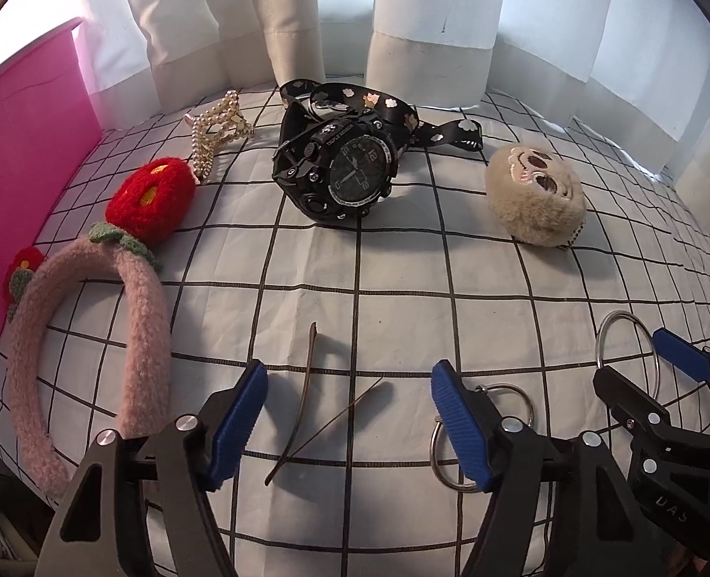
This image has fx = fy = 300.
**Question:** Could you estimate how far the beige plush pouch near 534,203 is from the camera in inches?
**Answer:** 5.0 in

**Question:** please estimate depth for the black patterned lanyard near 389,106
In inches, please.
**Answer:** 7.1 in

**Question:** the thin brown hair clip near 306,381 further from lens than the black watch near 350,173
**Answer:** no

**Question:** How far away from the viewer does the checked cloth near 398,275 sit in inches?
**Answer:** 5.7 in

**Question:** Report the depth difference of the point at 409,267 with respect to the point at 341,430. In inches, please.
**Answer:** 1.5 in

